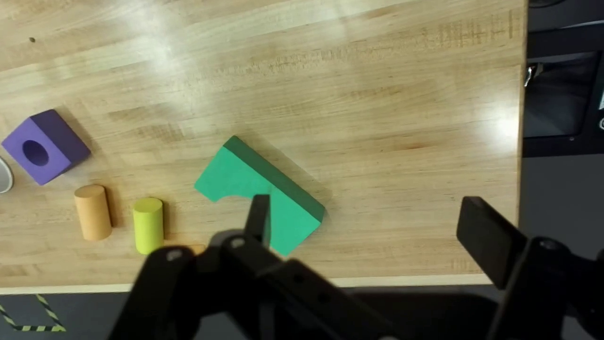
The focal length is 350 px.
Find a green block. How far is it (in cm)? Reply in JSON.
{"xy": [255, 179], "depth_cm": 41.6}
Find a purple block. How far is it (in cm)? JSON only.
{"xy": [45, 146], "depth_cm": 45.7}
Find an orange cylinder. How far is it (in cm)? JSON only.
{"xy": [94, 215], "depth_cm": 50.2}
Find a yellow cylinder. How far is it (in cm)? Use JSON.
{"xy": [149, 227], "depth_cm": 48.7}
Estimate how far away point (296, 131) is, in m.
0.419
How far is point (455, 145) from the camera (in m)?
0.390
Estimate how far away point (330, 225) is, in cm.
47.0
